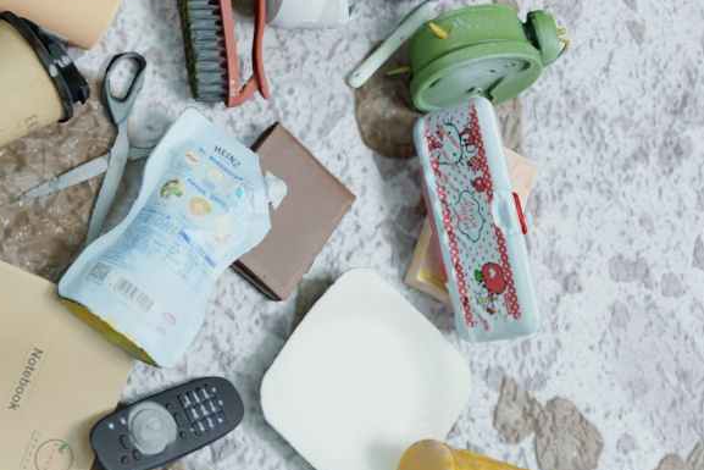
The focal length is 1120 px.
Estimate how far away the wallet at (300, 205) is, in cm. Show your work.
Endpoints: (313, 154), (234, 270)
Actual size ≈ 11.6 cm
Size in pixels = √((313 - 234)² + (270 - 154)²) = 140 px
Distance from the camera = focal length · actual size / size in pixels = 1120 · 11.6 / 140 = 92.8 cm
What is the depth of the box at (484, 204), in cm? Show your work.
Endpoints: (451, 104), (507, 339)
Actual size ≈ 20.4 cm
Size in pixels = √((507 - 451)² + (339 - 104)²) = 242 px
Distance from the camera = focal length · actual size / size in pixels = 1120 · 20.4 / 242 = 94.4 cm
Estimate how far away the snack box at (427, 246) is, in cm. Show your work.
Endpoints: (518, 153), (415, 290)
Actual size ≈ 15.4 cm
Size in pixels = √((518 - 415)² + (290 - 153)²) = 171 px
Distance from the camera = focal length · actual size / size in pixels = 1120 · 15.4 / 171 = 100.9 cm
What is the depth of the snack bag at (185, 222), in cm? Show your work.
Endpoints: (244, 146), (107, 338)
Actual size ≈ 18.1 cm
Size in pixels = √((244 - 107)² + (338 - 146)²) = 236 px
Distance from the camera = focal length · actual size / size in pixels = 1120 · 18.1 / 236 = 85.9 cm
